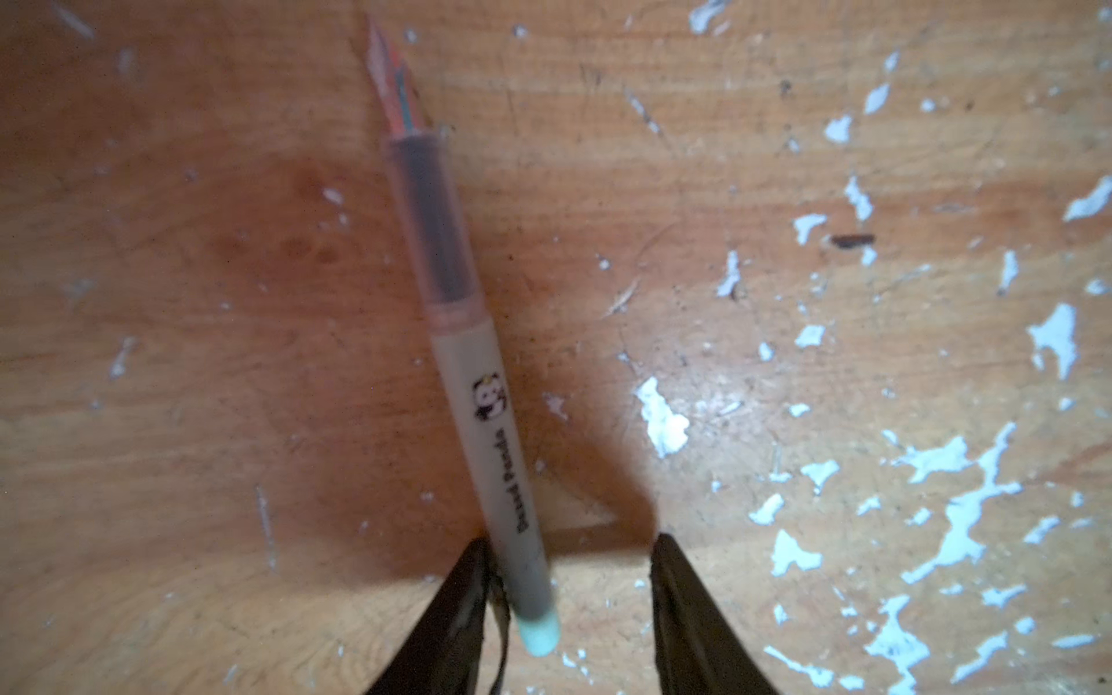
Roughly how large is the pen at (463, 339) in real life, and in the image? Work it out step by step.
Actual size ≈ 13.1 cm
Edges: (386, 40), (545, 655)
Size in the image = √((545 − 386)² + (655 − 40)²) = 635 px
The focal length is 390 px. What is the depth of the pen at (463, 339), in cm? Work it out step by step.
Distance from the camera = focal length × actual size ÷ size in the image = 390 × 13.1 ÷ 635 = 8.0 cm
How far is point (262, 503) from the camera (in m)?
0.087
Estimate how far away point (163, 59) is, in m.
0.063
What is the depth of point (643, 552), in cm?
10.1
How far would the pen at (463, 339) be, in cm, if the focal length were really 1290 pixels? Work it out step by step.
Distance from the camera = focal length × actual size ÷ size in the image = 1290 × 13.1 ÷ 635 = 26.6 cm
